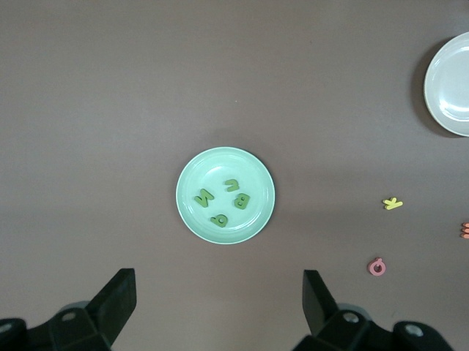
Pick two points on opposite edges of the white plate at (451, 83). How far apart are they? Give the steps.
True span ≈ 16.0 cm
Edge pixels: (445, 43), (445, 129)
Span in the image = 129 - 43 = 86 px
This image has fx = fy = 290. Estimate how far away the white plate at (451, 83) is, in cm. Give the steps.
Distance = focal length × true span / span in the image = 290 × 16.0 / 86 = 54.0 cm
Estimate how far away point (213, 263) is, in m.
0.615
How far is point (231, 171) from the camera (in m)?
0.586
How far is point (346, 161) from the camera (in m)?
0.583
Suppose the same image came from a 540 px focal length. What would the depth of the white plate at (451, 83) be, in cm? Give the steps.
Distance = focal length × true span / span in the image = 540 × 16.0 / 86 = 100.5 cm
